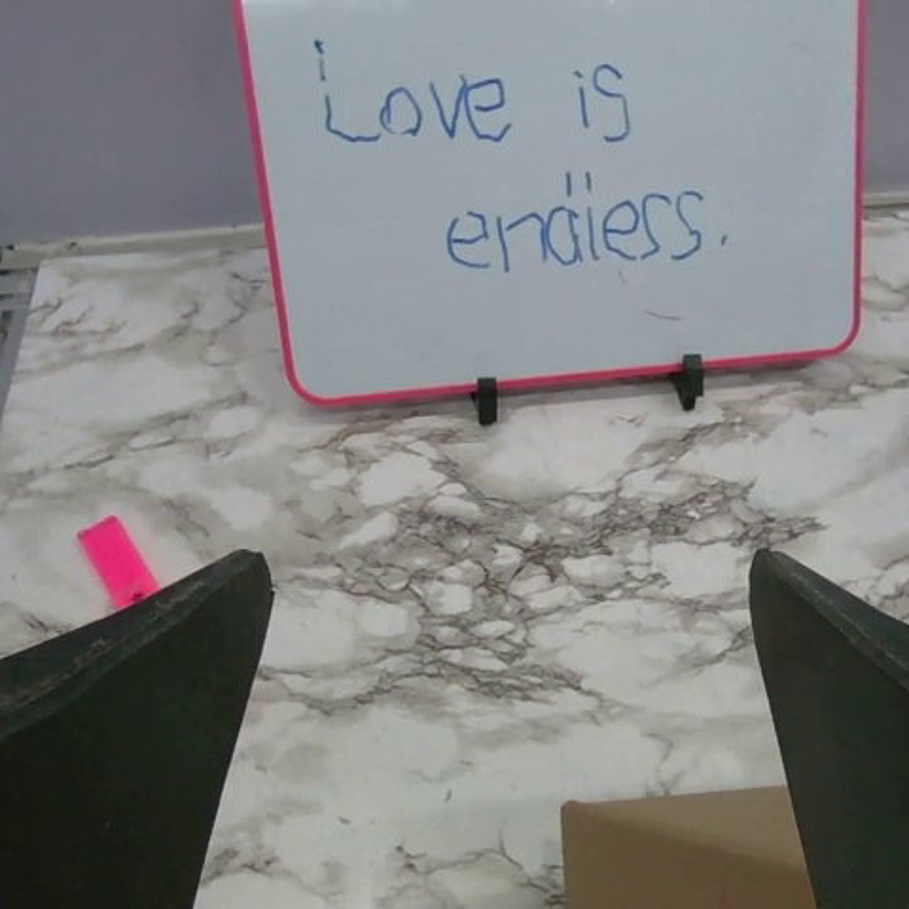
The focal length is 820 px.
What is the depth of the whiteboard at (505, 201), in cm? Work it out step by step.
Actual size ~ 41.4 cm
Endpoints: (264, 201), (858, 201)
Size in the image = 858 - 264 = 594 px
Distance = focal length * actual size / size in the image = 820 * 41.4 / 594 = 57.2 cm
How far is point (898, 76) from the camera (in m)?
0.705
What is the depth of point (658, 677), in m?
0.489
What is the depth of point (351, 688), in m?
0.471
